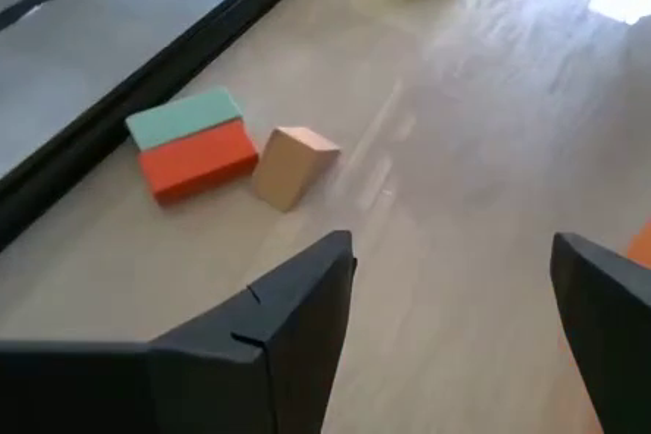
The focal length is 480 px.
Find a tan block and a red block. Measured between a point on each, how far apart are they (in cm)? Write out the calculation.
Tan block: at (299, 153), depth ~ 27.2 cm
Red block: at (189, 164), depth ~ 26.7 cm
Offset across the image ~ 6.1 cm
Depth offset = 27.2 - 26.7 = 0.5 cm
Straight-line distance = sqrt(offset across the image**2 + depth offset**2) = sqrt(6.1**2 + 0.5**2) = 6.1 cm
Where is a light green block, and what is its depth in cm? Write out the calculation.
Location: (192, 113)
Edges: (131, 134), (233, 100)
Size in pixels = sqrt((233 - 131)**2 + (134 - 100)**2) = 108 px
Physical size ~ 6.1 cm
Distance = focal length * physical size / size in pixels = 480 * 6.1 / 108 = 27.1 cm
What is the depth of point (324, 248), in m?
0.095
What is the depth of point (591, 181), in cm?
32.8
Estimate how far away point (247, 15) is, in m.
0.359
